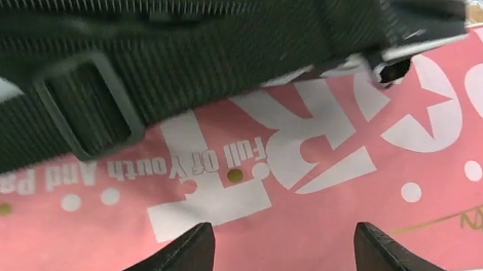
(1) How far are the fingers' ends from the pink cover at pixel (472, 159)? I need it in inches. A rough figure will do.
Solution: 10 inches
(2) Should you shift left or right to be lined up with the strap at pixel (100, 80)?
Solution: Left
